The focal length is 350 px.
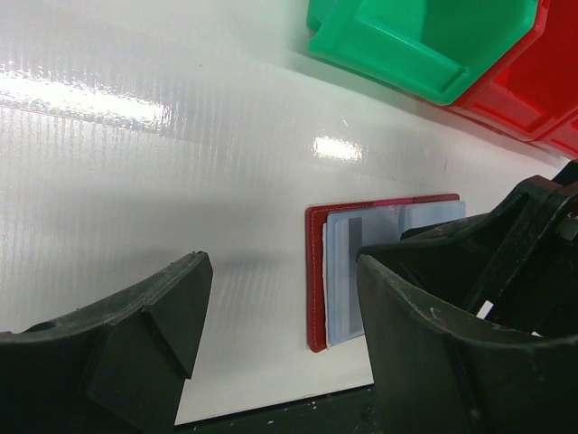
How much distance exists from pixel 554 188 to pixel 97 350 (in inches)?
6.31

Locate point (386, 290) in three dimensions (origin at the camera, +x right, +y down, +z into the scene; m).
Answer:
(0.026, 0.020, 0.099)

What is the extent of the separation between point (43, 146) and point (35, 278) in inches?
2.44

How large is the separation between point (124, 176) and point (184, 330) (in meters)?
0.100

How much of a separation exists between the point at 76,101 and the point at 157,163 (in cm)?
4.5

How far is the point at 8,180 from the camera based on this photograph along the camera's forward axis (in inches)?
6.13

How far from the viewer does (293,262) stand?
0.781 ft

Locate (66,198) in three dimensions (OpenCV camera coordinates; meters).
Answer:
(-0.108, -0.011, 0.167)

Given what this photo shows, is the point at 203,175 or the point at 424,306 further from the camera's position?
the point at 203,175

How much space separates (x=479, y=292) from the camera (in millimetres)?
163

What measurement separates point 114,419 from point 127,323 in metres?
0.021

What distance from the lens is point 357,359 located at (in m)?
0.281

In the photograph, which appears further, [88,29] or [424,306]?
[88,29]

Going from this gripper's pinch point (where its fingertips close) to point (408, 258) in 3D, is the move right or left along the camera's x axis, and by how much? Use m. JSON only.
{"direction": "right", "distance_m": 0.071}

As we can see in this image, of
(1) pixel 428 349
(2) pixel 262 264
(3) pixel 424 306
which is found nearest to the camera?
(1) pixel 428 349

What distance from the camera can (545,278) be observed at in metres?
0.150

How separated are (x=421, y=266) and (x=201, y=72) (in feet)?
0.530

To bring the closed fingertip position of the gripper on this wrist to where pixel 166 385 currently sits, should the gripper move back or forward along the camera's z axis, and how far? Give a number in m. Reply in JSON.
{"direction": "back", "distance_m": 0.049}

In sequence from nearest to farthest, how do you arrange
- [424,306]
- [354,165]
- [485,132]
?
[424,306]
[354,165]
[485,132]

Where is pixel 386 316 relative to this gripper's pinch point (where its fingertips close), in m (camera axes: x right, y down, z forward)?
(0.031, 0.010, -0.052)

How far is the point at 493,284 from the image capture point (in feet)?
0.518

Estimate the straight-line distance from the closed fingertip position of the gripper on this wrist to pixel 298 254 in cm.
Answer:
9.0

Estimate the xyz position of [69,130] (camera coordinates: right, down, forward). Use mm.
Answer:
(-105, -42, 165)

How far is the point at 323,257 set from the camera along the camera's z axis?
0.798ft

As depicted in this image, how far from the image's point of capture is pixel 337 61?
20.3 centimetres

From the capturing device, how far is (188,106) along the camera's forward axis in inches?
7.48

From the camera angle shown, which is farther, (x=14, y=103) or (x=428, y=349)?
(x=14, y=103)
